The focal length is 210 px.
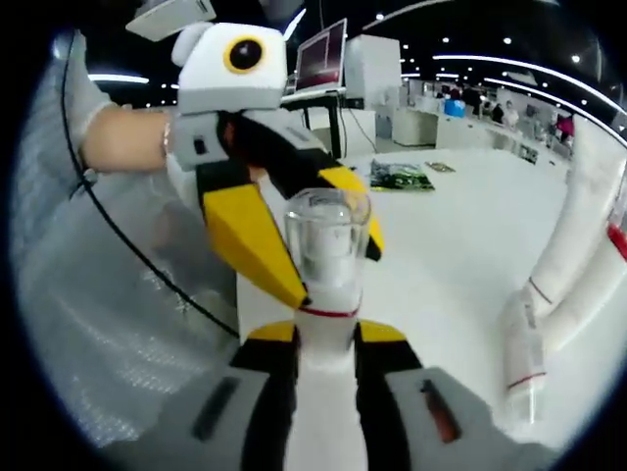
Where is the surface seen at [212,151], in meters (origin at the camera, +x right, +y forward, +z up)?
(-0.053, 0.081, 0.037)

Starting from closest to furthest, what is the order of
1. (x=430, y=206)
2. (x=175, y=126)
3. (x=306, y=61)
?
1. (x=175, y=126)
2. (x=430, y=206)
3. (x=306, y=61)

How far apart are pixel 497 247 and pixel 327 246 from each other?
26.1 centimetres

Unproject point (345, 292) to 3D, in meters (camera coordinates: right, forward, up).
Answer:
(0.008, 0.078, -0.025)

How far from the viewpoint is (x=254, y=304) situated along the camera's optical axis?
17.6cm

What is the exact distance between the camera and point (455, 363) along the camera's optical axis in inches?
4.26

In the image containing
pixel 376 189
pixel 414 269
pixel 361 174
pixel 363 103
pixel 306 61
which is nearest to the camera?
pixel 414 269

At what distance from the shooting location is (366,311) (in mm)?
163

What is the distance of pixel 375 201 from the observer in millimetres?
311

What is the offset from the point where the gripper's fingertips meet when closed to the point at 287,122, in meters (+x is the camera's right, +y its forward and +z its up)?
(-0.037, 0.000, 0.131)

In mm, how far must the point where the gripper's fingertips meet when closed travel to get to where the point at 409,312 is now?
69

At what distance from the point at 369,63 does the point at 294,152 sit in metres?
4.666

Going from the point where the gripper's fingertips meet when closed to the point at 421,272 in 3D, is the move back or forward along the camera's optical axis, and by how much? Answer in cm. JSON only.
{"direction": "forward", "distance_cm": 6.2}

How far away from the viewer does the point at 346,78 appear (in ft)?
12.597

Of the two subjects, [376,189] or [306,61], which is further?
[306,61]

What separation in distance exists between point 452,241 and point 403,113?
11.719 feet

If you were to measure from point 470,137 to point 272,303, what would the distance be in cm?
281.7

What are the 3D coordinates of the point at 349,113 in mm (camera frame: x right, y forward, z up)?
(230, 1715, 1106)

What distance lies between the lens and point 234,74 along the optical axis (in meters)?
0.090

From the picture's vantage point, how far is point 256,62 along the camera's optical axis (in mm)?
91

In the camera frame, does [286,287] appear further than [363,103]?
No

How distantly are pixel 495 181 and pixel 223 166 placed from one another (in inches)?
21.80

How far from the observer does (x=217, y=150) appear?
0.268 feet

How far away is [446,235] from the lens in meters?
0.229

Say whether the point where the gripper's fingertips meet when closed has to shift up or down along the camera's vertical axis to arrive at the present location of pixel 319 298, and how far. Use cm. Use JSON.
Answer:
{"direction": "up", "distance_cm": 2.8}

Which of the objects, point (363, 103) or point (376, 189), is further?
point (363, 103)

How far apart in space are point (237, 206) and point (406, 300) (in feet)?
0.527
